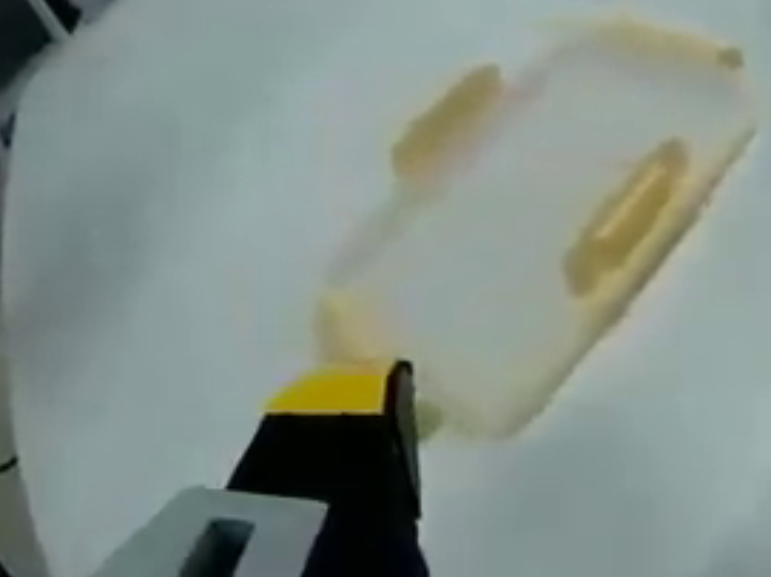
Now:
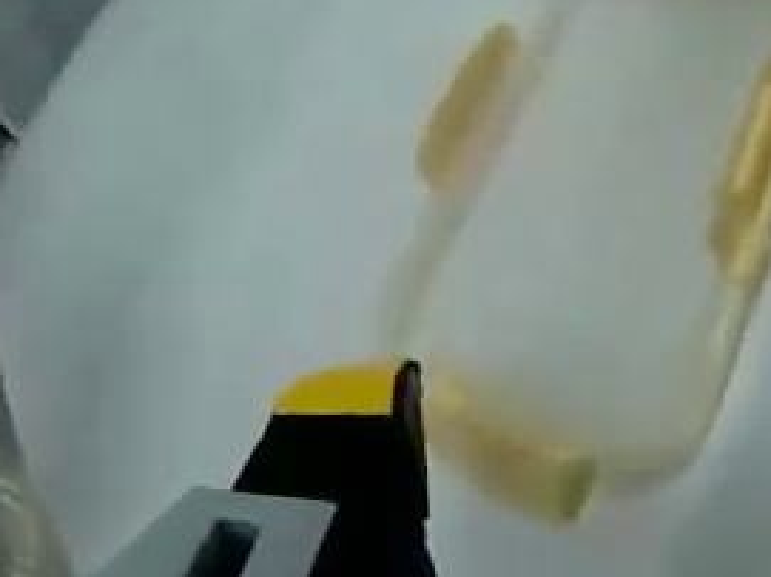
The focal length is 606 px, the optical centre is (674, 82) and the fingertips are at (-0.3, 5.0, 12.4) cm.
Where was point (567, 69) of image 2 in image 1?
[534, 114]
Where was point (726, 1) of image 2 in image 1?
[683, 87]
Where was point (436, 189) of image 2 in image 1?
[403, 182]
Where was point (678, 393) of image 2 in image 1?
[526, 380]
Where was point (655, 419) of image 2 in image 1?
[507, 396]
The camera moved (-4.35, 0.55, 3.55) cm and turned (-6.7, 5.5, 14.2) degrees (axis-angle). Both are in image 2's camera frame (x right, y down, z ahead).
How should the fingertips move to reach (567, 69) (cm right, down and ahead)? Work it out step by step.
In image 1: (534, 114)
Lens distortion: small
Corrected for the turn = (534, 114) rotated by (6.7, -5.5, -14.2) degrees = (476, 85)
Disparity in x = 476 - 567 = -91 px
Pixels from centre = 476 - 674 = -198 px
Depth = (focal length · move right - pixels from centre · move ahead) / disparity = (606 · (-4.35) - (-198) · 3.55) / (-91) = (-2636.1 - (-702.9)) / (-91) = -1933.2 / (-91) = 21.2 cm
Right of the camera = (x - centre x) · depth / focal length = (567 - 674) · 21.2 / 606 = -3.7 cm
Down from the camera = (y - centre y) · depth / focal length = (69 - 82) · 21.2 / 606 = -0.5 cm
From the fingertips = (right, down, depth) - fingertips = (-3.7, -0.5, 21.2) - (-0.3, 5.0, 12.4) = (-3.4, -5.5, 8.8) cm
Is that point where the fingertips would close? no
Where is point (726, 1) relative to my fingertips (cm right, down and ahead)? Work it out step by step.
In image 1: (683, 87)
Lens distortion: small
Corrected for the turn = (683, 87) rotated by (6.7, -5.5, -14.2) degrees = (617, 21)
Disparity in x = 617 - 726 = -109 px
Pixels from centre = 617 - 674 = -57 px
Depth = (focal length · move right - pixels from centre · move ahead) / disparity = (606 · (-4.35) - (-57) · 3.55) / (-109) = (-2636.1 - (-202.35)) / (-109) = -2433.75 / (-109) = 22.3 cm
Right of the camera = (x - centre x) · depth / focal length = (726 - 674) · 22.3 / 606 = 1.9 cm
Down from the camera = (y - centre y) · depth / focal length = (1 - 82) · 22.3 / 606 = -3.0 cm
From the fingertips = (right, down, depth) - fingertips = (1.9, -3.0, 22.3) - (-0.3, 5.0, 12.4) = (2.2, -8.0, 9.9) cm
Is that point where the fingertips would close? no
